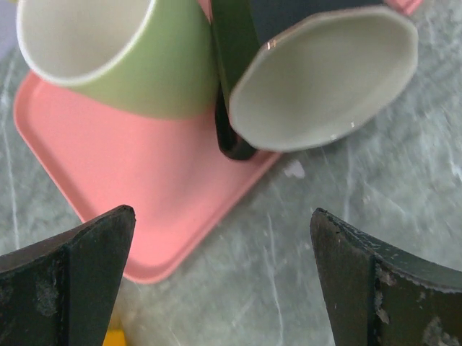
Query: How far does the hand need to go straight ahead to be even with the pink tray near (120, 158) (cm)?
Result: 8.5 centimetres
Query: Can you confirm the jaws are lined up with the pink tray near (120, 158) to within 4.7 centimetres? Write 1 for yes and 0 for no.
Result: 0
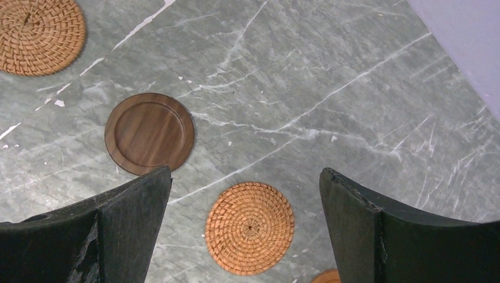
Query: How far does the hand need to go straight ahead to be even with the dark coaster near (150, 127) (cm)?
Result: 10.4 centimetres
